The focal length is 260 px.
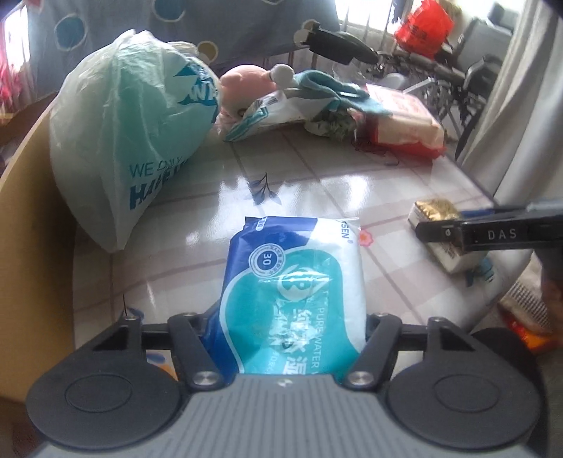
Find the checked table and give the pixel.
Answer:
[316, 183]

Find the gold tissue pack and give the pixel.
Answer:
(436,211)

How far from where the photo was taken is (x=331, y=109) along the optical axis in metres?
0.30

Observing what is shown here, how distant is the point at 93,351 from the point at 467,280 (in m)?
0.29

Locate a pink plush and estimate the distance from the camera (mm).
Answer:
(243, 81), 250 mm

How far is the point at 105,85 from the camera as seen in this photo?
0.454 ft

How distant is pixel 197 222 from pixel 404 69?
1.42 metres

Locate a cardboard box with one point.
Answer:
[31, 211]

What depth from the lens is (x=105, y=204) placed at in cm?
17.4

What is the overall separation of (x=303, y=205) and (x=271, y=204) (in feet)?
0.10

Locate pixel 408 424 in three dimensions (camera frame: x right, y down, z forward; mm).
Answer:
(27, 39, 42)

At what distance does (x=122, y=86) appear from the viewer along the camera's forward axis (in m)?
0.15

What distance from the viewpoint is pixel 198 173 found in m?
0.27

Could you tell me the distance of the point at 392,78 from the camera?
0.82 metres

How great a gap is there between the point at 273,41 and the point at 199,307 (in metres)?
1.49

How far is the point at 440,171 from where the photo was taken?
0.34m

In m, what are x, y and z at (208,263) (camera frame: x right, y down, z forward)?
(-0.061, 0.017, 0.206)

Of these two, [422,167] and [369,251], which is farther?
[422,167]

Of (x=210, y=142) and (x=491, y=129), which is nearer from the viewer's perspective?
(x=210, y=142)

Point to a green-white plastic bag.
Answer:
(130,140)

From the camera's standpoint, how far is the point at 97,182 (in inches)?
6.52

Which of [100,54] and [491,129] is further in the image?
[491,129]
